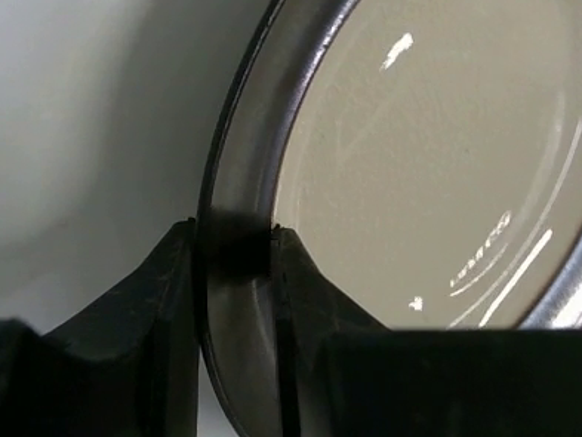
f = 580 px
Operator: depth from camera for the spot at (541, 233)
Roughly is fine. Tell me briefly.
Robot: That's 24 cm.
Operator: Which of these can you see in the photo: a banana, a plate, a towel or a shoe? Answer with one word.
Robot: Plate
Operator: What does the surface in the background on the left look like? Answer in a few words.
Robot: Smooth, pale grey and blurry
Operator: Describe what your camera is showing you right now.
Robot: The black fingers of your gripper are at the bottom of the view, one on either side of the rim of a round, plate-like object. The object has a shiny beige or greyish centre with white glints of light and a darker rim. Behind it on the left is a smooth, pale grey surface.
